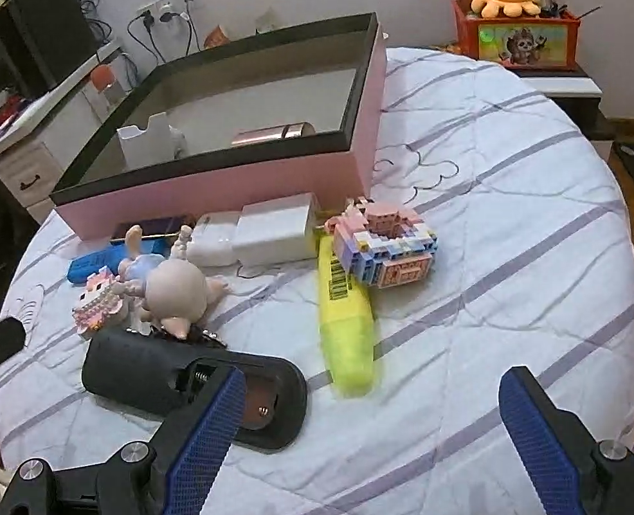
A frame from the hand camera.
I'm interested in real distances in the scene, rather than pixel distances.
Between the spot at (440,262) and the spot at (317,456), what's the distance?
119 mm
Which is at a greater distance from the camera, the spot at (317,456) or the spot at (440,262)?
The spot at (440,262)
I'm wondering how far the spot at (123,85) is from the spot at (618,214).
1490 mm
